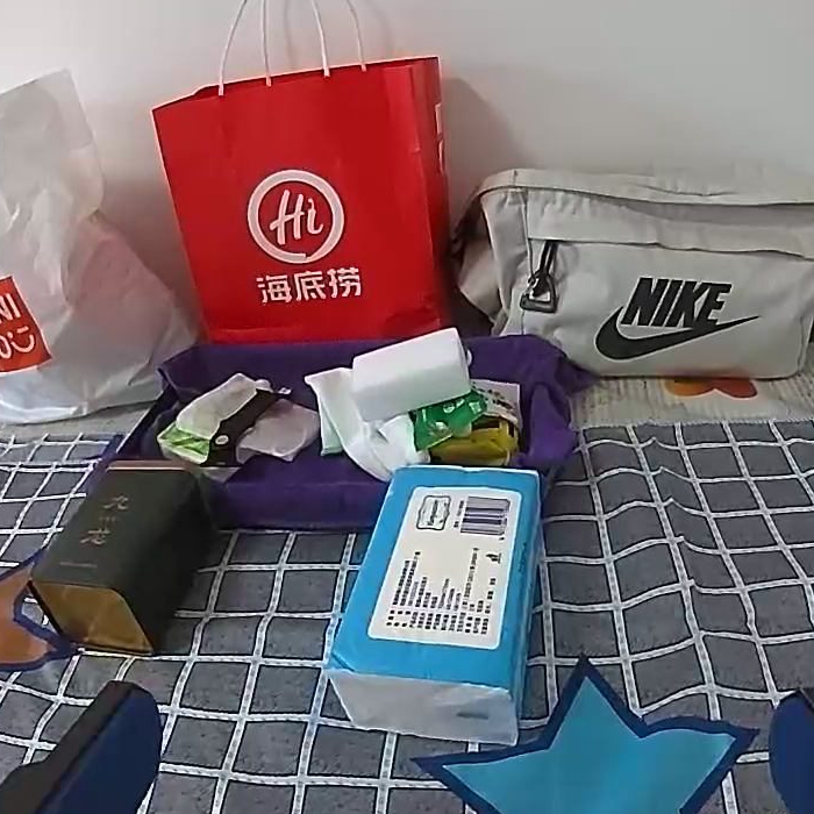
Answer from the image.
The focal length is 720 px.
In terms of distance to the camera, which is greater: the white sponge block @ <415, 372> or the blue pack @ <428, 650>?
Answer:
The white sponge block
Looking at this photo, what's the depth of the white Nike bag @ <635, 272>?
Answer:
22.4 inches
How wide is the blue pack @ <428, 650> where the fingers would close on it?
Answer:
3.7 inches
